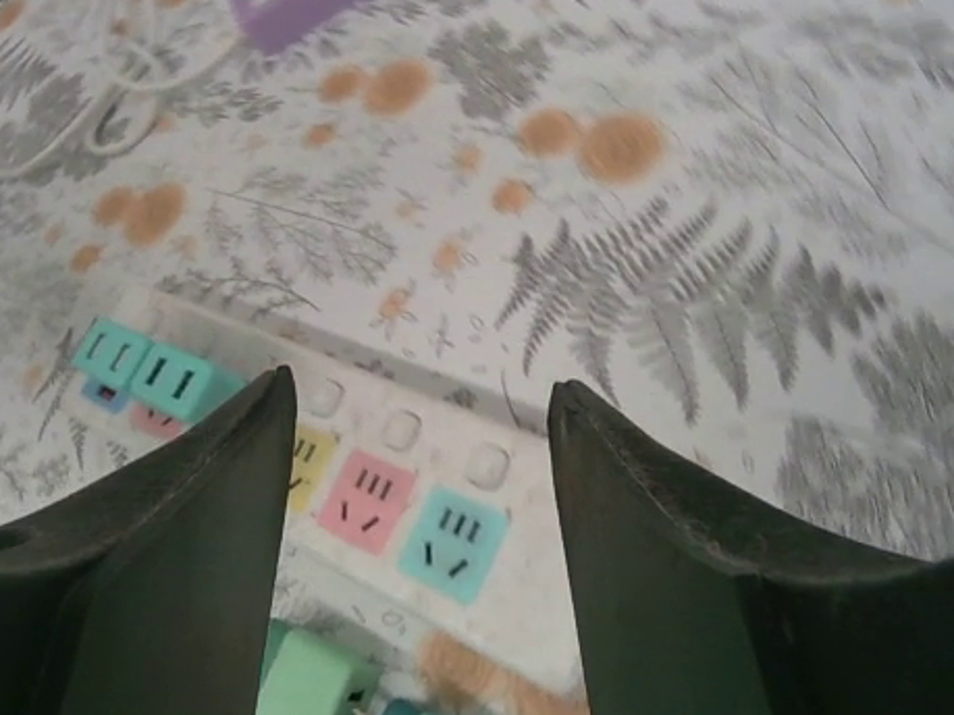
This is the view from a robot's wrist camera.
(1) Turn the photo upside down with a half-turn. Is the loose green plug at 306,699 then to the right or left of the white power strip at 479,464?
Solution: right
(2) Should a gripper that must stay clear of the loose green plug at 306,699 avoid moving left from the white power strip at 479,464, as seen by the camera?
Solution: yes
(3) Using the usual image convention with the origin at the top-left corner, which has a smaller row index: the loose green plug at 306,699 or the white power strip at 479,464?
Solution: the white power strip
